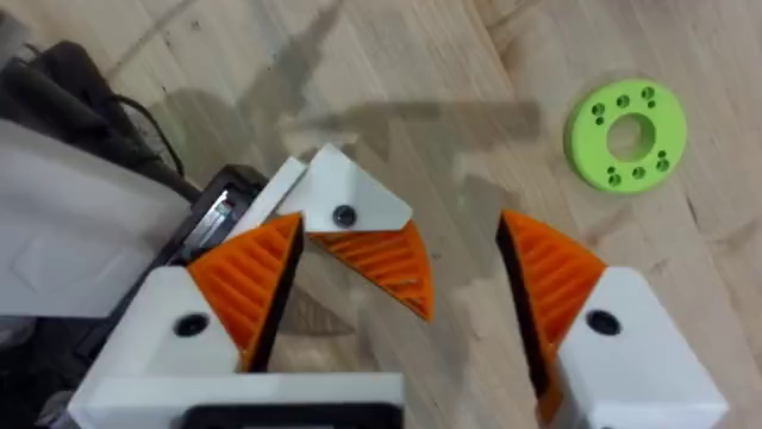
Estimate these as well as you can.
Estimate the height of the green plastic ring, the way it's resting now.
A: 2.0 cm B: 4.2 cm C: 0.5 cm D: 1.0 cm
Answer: A
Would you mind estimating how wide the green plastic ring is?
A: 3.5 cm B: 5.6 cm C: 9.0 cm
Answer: C
